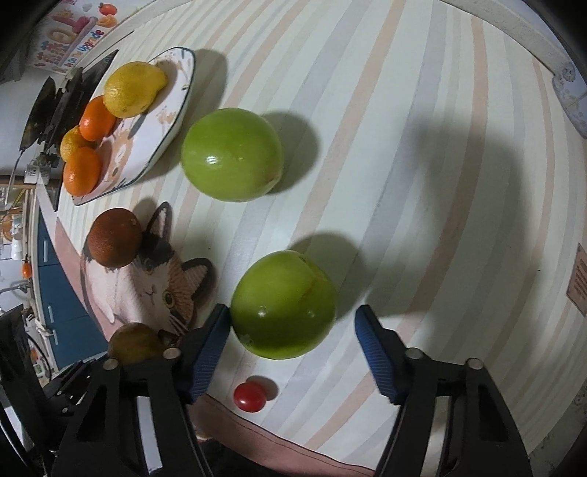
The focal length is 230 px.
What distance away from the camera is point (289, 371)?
5.85 inches

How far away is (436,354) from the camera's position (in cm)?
11.8

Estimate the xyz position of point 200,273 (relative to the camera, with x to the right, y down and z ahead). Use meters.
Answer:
(-0.071, 0.019, 0.165)

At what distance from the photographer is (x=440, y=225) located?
0.115 m

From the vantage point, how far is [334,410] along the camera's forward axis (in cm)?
14.0

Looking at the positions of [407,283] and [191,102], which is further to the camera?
[191,102]

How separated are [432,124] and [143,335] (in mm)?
281

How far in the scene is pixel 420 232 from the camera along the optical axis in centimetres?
11.9

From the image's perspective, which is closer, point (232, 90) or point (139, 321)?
point (232, 90)

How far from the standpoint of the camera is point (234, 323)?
0.104 m

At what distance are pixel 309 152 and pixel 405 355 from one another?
0.411 feet

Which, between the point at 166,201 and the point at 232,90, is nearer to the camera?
the point at 232,90

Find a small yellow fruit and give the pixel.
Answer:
[72, 142]

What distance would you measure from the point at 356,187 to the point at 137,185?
20.8cm

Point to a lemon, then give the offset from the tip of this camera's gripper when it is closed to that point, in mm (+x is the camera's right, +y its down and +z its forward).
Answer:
(134, 90), offset (-145, -182, 0)

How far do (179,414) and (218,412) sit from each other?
0.581 ft

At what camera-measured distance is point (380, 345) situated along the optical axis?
0.080 meters

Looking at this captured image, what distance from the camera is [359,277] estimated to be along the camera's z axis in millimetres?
132

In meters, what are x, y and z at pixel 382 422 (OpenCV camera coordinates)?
(0.072, 0.136, 0.129)
